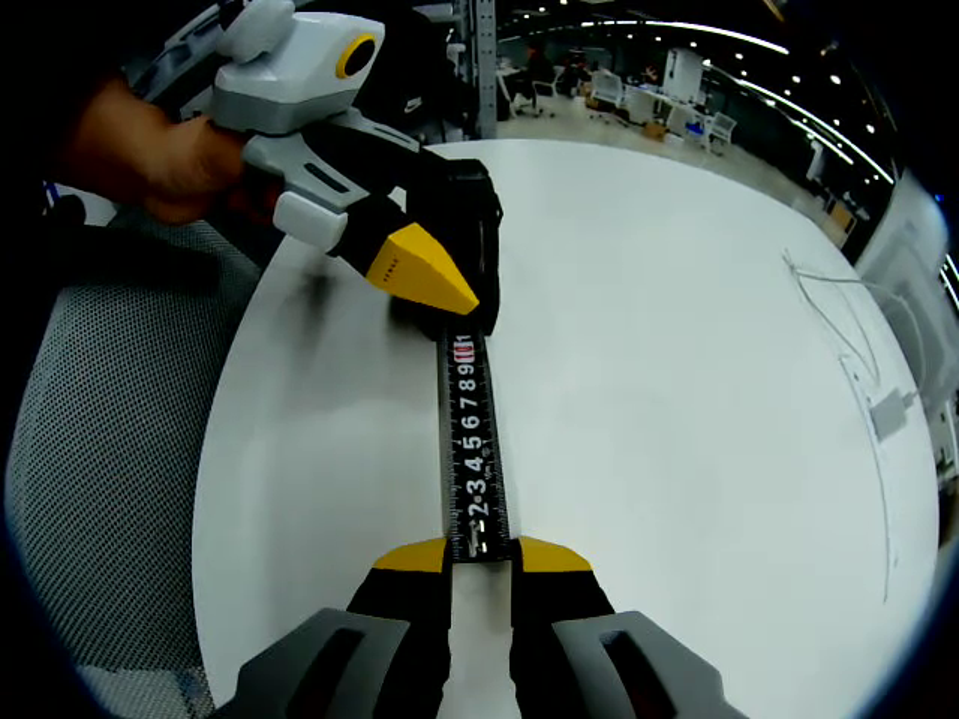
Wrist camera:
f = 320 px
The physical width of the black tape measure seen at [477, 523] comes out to 23 mm.
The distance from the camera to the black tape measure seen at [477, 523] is 109 mm.
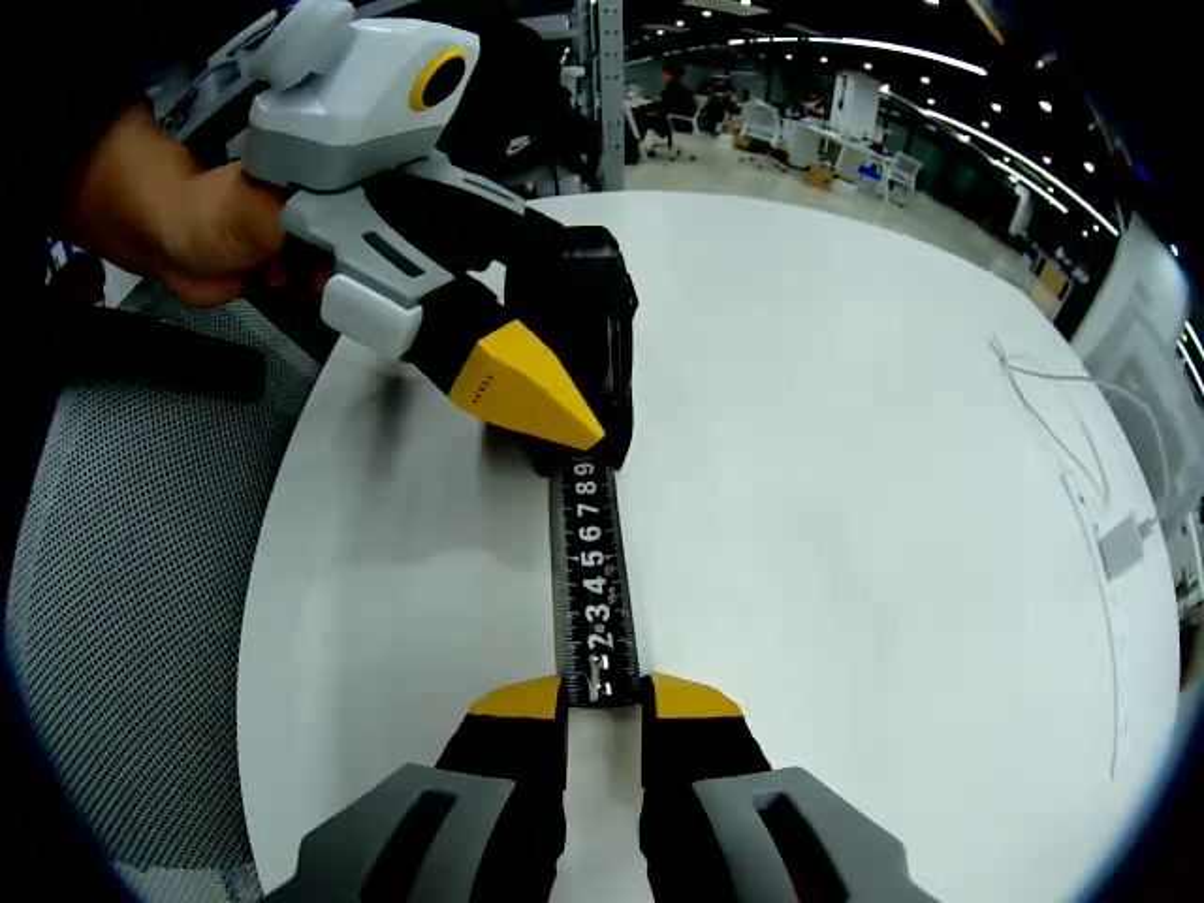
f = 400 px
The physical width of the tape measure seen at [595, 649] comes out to 23 mm.
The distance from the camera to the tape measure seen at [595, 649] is 110 mm.
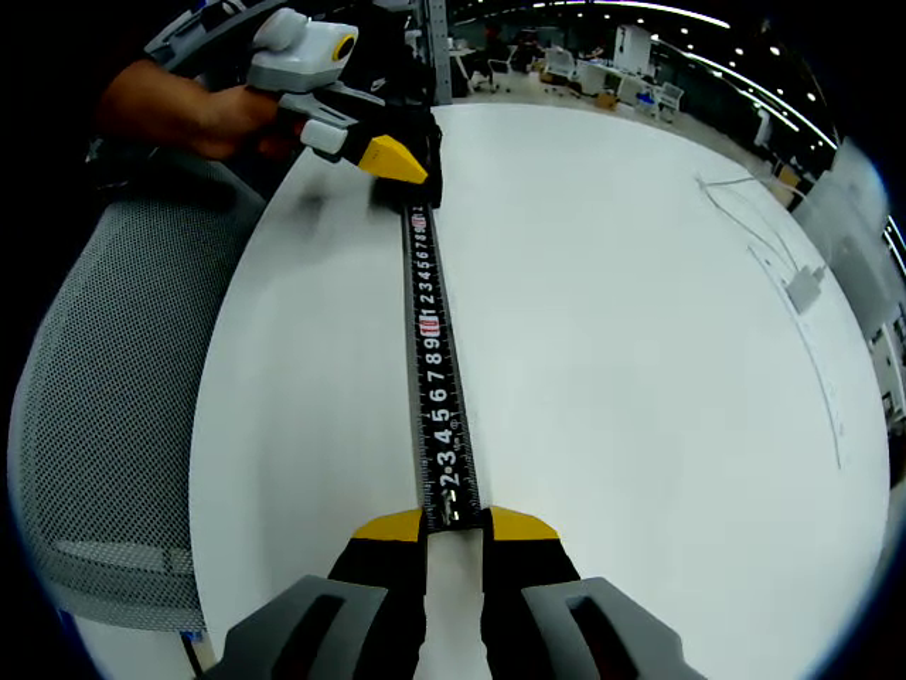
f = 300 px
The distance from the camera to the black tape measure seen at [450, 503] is 107 mm.
